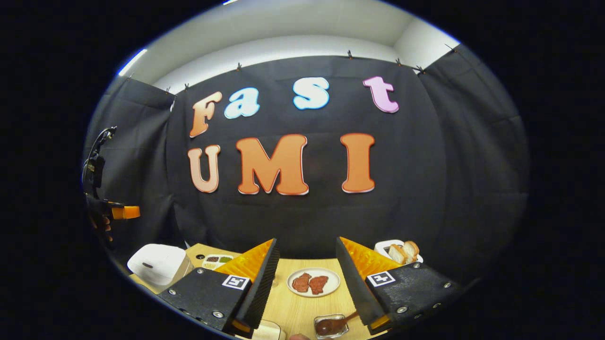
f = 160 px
If you measured straight from the spot at pixel (x=356, y=191) to the spot at pixel (x=202, y=259) with a ruler, what would you get? (in m)
Roughly 0.920 metres.
Not the pixel distance, the real one: how far is the spot at pixel (x=362, y=167) from the spot at pixel (x=255, y=182)? (in m)
My estimate is 0.531 metres.
I want to know how far the spot at pixel (x=364, y=80) is from the spot at pixel (x=358, y=74). (in m)
It comes to 0.066 metres.
